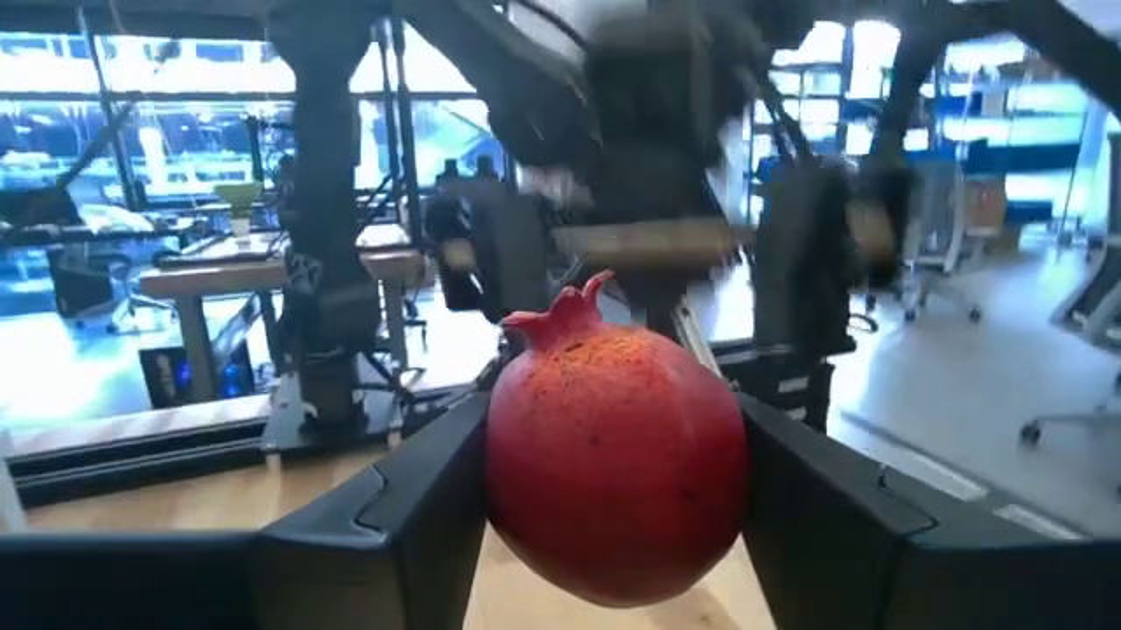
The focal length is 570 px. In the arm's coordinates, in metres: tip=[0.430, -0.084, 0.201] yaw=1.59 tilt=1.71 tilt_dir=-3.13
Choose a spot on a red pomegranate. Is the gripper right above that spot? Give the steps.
Red pomegranate: pixel (613, 462)
Going straight down, the gripper lands at: (616, 419)
Error right in the image ≈ -0.003 m
Error up in the image ≈ -0.027 m
Image right, in the arm's axes = (cos(yaw), sin(yaw)) = (cos(1.59), sin(1.59)) = (-0.019, 1.000)
Image up, in the arm's axes = (-sin(yaw), cos(yaw)) = (-1.000, -0.019)
Move = error right × image right + error up × image up = -0.003 × (-0.019, 1.000) + (-0.027) × (-1.000, -0.019) = (0.027, -0.002) m
New position = tip + move = (0.430, -0.084) + (0.027, -0.002) = (0.457, -0.086) m
Distance to move = √(0.027² + (-0.002)²) = 0.027 m
Lined up (within 0.02 m)? 0.027 ≥ 0.02, so no
